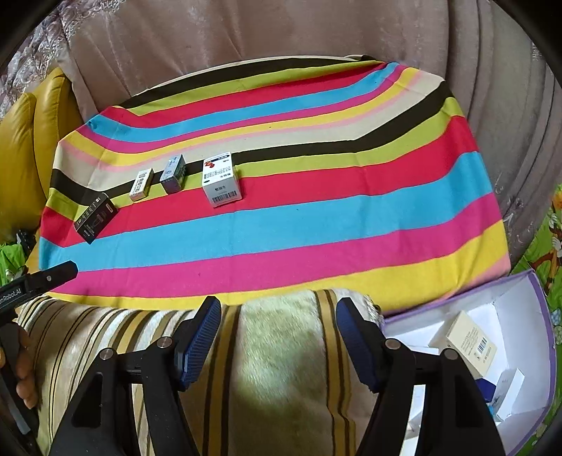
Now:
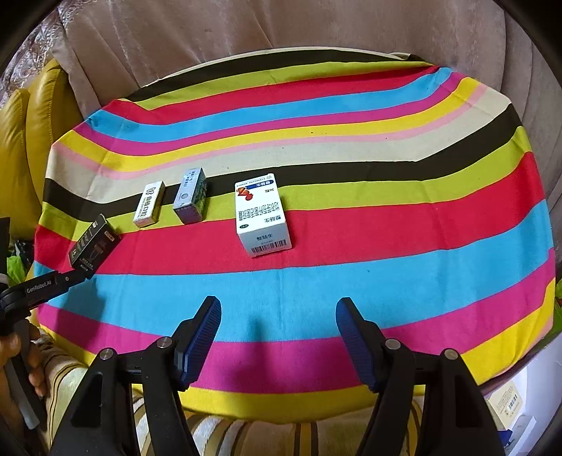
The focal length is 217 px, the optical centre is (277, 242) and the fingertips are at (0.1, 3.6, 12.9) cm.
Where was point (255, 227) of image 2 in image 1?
[213, 181]
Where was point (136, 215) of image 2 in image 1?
[131, 191]
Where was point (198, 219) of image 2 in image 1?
[178, 189]
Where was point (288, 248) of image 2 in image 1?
[239, 199]
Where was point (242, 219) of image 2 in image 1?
[206, 178]
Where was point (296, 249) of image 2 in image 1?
[245, 200]
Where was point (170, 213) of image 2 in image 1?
[157, 189]
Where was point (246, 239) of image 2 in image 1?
[208, 190]
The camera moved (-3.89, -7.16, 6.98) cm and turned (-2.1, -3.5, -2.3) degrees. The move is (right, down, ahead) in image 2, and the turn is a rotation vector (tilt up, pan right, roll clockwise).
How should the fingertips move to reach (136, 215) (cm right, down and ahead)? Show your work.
In image 1: (131, 191)
Lens distortion: too large to triangulate
Depth by eye ≈ 24.4 cm
Right of the camera ≈ -18.7 cm
Down from the camera ≈ -3.6 cm
From the fingertips = (right, down, depth) − fingertips = (-18.7, -3.6, 24.4) − (0.1, 3.6, 12.9) = (-18.8, -7.2, 11.5) cm
Is that point where the fingertips would close? no
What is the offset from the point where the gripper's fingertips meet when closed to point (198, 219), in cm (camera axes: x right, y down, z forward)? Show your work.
In image 1: (178, 189)
Lens distortion: too large to triangulate
Depth by eye ≈ 23.6 cm
Right of the camera ≈ -9.0 cm
Down from the camera ≈ -2.6 cm
From the fingertips = (right, down, depth) − fingertips = (-9.0, -2.6, 23.6) − (0.1, 3.6, 12.9) = (-9.1, -6.2, 10.7) cm
Is that point where the fingertips would close? no
